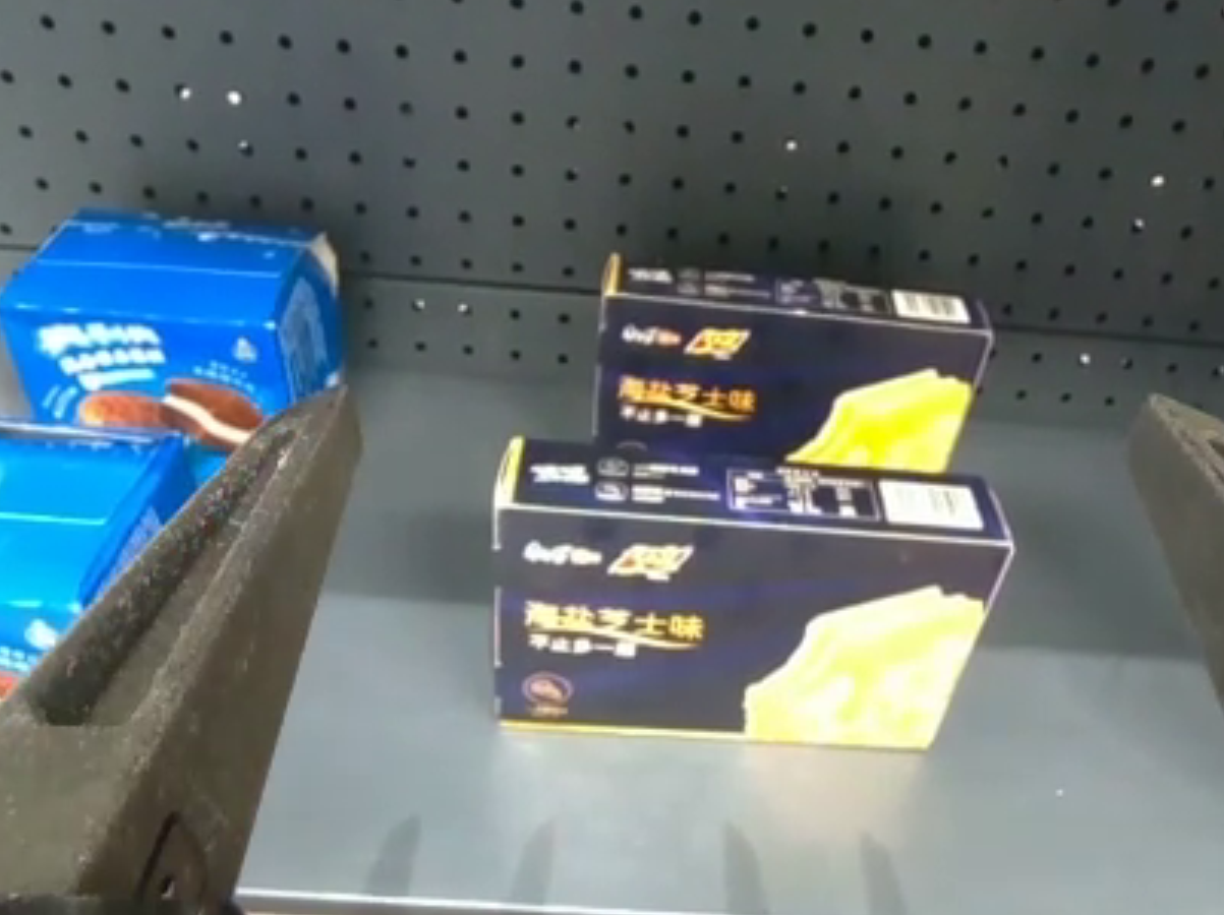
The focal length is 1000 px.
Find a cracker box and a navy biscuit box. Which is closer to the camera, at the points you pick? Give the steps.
Cracker box: pixel (819, 373), depth ≈ 41.5 cm
Navy biscuit box: pixel (743, 596), depth ≈ 31.8 cm
Depths: 31.8 < 41.5
Closer: navy biscuit box
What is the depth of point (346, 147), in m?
0.481
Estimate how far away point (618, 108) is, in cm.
47.0
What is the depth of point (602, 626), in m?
0.324
